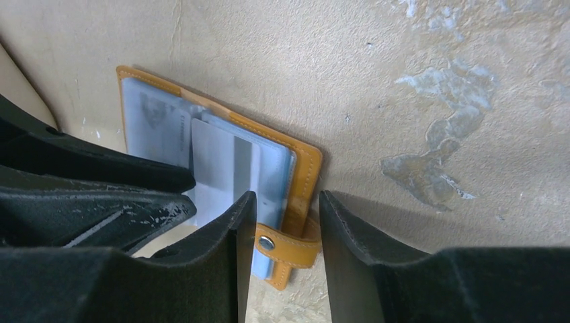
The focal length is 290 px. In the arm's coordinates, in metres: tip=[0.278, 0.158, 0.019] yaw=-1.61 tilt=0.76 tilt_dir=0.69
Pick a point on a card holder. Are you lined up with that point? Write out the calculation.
Card holder: at (296, 240)
Where the gripper would land, going straight down: (291, 193)
Error right in the picture ≈ 0.005 m
Error up in the picture ≈ -0.025 m
Picture right, in the arm's axes = (cos(yaw), sin(yaw)) = (cos(-1.61), sin(-1.61)) = (-0.039, -0.999)
Picture up, in the arm's axes = (-sin(yaw), cos(yaw)) = (0.999, -0.039)
Move = error right * picture right + error up * picture up = 0.005 * (-0.039, -0.999) + (-0.025) * (0.999, -0.039) = (-0.025, -0.004) m
Goal = tip + move = (0.278, 0.158) + (-0.025, -0.004) = (0.253, 0.154) m
Distance to move = sqrt((-0.025)^2 + (-0.004)^2) = 0.025 m
Lined up (within 0.02 m)? 0.025 >= 0.02, so no
